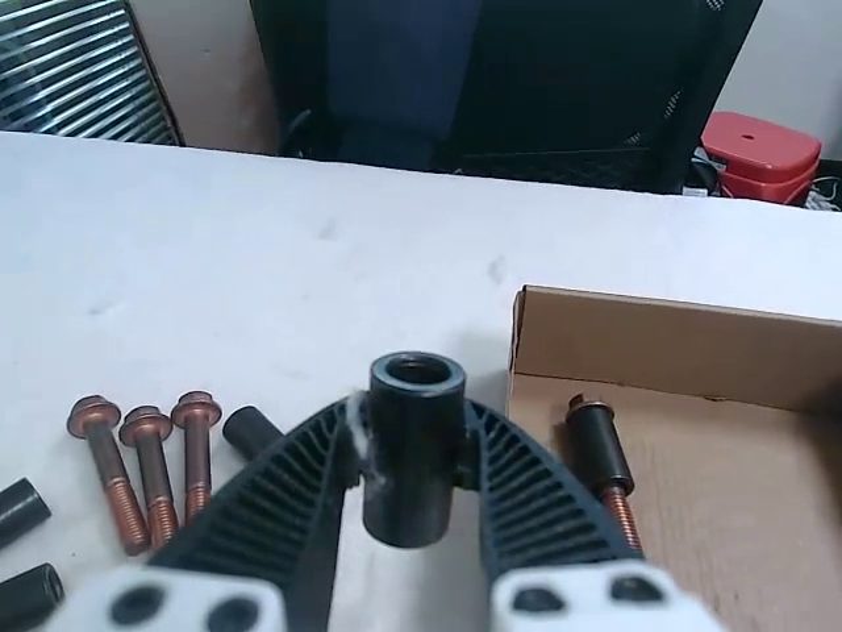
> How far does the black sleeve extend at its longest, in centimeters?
4 cm
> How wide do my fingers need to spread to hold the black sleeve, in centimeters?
2 cm
